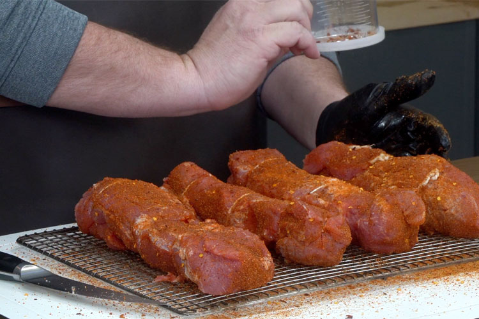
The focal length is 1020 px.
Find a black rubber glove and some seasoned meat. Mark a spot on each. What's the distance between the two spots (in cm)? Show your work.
Black rubber glove: pixel (386, 118), depth ≈ 135.1 cm
Seasoned meat: pixel (174, 237), depth ≈ 108.1 cm
Difference in the image plane ≈ 29.7 cm
Depth difference = 135.1 − 108.1 = 27.0 cm
Distance = √(difference in the image plane² + depth difference²) = √(29.7² + 27.0²) = 40.1 cm
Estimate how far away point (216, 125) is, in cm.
158.6
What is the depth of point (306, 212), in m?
1.09
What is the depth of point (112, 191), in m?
1.19
